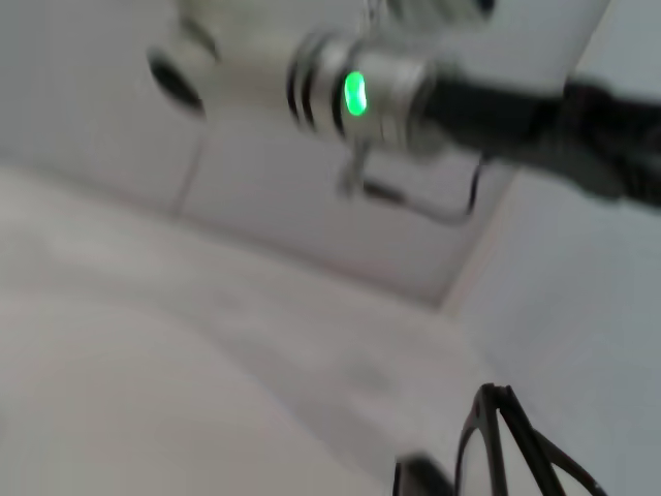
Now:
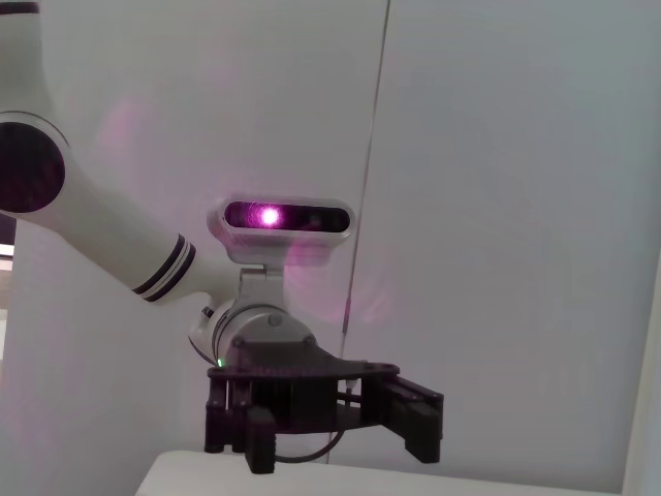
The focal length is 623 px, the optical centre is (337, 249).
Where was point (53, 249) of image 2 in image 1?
out of view
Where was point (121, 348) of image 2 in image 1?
out of view
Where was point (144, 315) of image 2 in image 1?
out of view
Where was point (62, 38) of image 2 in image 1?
out of view
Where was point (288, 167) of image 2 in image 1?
out of view
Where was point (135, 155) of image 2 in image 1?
out of view
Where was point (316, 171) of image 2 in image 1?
out of view
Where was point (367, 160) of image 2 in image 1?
out of view
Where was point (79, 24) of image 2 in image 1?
out of view
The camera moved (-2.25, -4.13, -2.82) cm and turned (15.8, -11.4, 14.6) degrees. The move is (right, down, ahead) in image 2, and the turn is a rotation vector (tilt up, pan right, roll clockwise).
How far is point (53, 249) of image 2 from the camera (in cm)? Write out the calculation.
Match in image 1: out of view, so can't triangulate
Estimated depth ≈ 62.7 cm
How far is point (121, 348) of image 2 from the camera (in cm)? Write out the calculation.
Match in image 1: out of view, so can't triangulate
Estimated depth ≈ 65.0 cm
